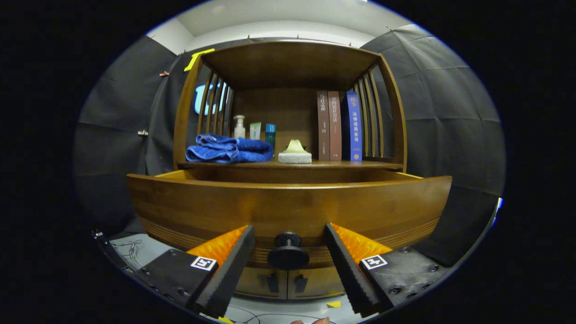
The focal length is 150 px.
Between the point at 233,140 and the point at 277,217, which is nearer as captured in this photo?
the point at 277,217

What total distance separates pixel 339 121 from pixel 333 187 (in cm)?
38.3

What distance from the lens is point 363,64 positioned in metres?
0.340

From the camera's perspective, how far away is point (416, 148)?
617 mm

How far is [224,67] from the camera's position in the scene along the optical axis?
1.238ft

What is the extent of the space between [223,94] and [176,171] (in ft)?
1.438

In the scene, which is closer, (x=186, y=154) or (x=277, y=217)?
(x=277, y=217)

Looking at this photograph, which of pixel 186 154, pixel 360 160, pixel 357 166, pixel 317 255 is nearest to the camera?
pixel 317 255

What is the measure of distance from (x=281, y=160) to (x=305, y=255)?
23.2cm

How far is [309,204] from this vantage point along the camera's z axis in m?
0.136

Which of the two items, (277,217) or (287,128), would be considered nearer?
(277,217)

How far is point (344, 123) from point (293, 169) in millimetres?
310

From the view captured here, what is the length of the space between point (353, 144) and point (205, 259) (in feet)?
1.554

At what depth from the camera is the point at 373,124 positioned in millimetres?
411

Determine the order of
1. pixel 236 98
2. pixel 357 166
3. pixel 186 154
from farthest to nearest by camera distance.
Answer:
pixel 236 98
pixel 186 154
pixel 357 166

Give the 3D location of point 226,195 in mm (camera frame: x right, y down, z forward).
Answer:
(-60, 37, 135)

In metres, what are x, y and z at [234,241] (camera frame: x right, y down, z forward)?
(-0.046, 0.077, 0.105)

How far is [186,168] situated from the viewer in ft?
0.952

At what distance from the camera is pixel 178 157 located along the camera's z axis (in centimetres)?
28.2

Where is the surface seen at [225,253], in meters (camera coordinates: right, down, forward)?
(-0.047, 0.077, 0.084)

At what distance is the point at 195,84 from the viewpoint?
0.295 meters

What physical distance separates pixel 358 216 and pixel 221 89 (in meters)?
0.606

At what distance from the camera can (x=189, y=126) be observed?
0.896 metres
